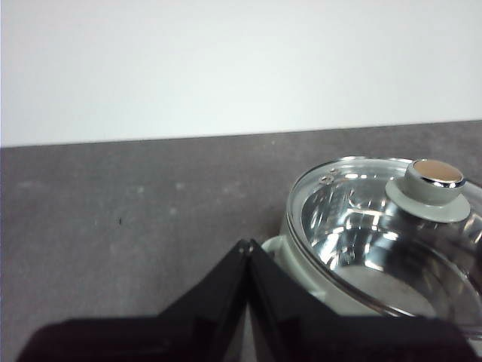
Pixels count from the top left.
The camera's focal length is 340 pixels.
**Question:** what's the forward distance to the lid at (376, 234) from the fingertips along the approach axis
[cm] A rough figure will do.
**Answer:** 25 cm

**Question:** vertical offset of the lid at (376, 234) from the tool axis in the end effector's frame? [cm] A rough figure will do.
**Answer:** Down by 13 cm

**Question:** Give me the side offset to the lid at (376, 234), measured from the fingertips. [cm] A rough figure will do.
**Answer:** Right by 16 cm

